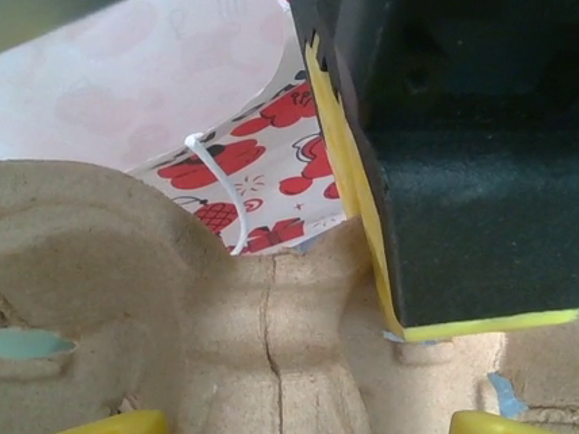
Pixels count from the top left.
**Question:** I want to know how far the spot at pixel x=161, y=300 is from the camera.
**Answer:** 10.2 cm.

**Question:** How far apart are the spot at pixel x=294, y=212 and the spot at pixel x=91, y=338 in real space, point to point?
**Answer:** 27.3 cm.

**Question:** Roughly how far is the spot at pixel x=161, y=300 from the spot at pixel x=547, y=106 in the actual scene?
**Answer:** 7.4 cm.

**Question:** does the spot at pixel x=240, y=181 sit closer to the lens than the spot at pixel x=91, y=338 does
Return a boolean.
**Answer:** False

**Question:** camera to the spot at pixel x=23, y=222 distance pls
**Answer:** 9.4 cm.

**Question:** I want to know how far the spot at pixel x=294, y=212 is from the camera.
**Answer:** 38.1 cm.

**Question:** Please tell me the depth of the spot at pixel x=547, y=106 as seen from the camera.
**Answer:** 6.2 cm.

